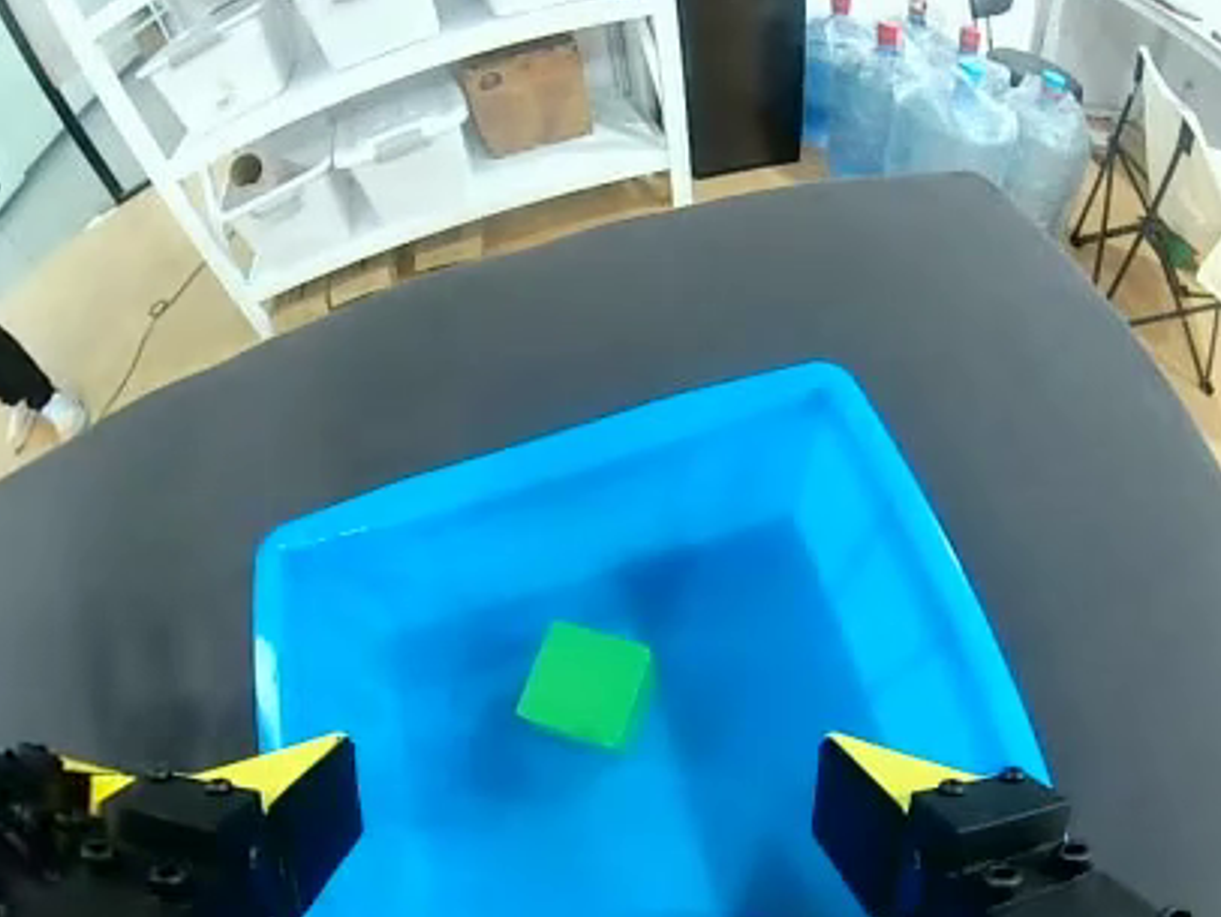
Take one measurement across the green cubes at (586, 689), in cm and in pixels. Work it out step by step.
Actual size ≈ 3.0 cm
Edge pixels: (571, 738), (606, 632)
Apparent size = √((606 - 571)² + (738 - 632)²) = 112 px
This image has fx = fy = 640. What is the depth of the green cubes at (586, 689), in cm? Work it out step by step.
Depth = focal length × actual size / apparent size = 640 × 3.0 / 112 = 17.1 cm
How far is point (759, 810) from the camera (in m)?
0.172
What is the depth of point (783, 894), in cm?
16.0
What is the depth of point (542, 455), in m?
0.160
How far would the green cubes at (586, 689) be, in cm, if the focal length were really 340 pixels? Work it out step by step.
Depth = focal length × actual size / apparent size = 340 × 3.0 / 112 = 9.1 cm
